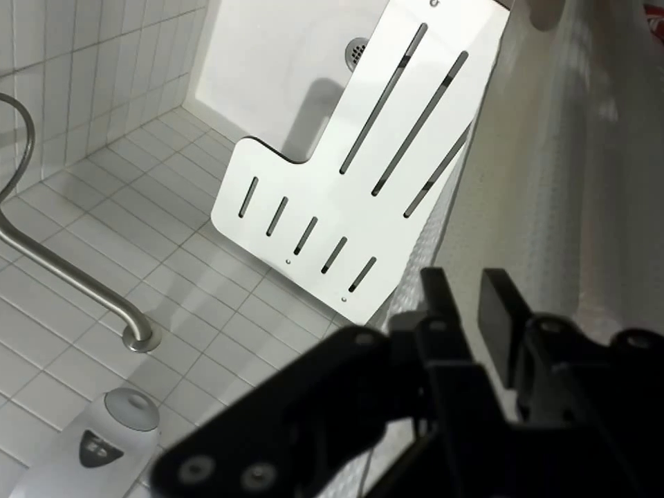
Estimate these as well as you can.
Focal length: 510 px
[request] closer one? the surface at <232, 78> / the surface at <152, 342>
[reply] surface at <152, 342>
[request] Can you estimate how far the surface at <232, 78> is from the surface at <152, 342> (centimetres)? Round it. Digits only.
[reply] 94
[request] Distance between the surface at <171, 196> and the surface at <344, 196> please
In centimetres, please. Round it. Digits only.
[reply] 56
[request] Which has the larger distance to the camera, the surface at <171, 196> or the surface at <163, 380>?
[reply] surface at <171, 196>
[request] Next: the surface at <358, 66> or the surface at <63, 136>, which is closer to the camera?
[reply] surface at <358, 66>
